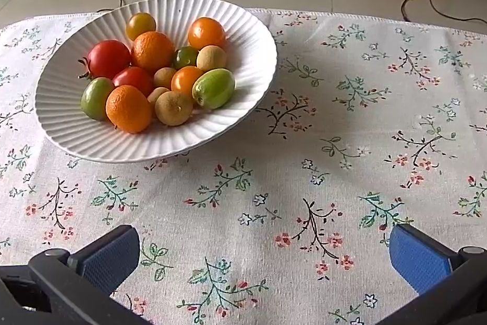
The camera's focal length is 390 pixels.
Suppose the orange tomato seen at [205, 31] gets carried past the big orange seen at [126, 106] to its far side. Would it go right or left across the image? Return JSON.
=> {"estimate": "left"}
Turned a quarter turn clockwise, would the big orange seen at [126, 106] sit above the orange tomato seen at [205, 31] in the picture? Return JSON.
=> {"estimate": "yes"}
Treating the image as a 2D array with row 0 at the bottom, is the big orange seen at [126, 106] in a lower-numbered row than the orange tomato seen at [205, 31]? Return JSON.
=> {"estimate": "yes"}
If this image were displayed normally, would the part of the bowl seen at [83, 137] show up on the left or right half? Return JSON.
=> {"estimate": "left"}
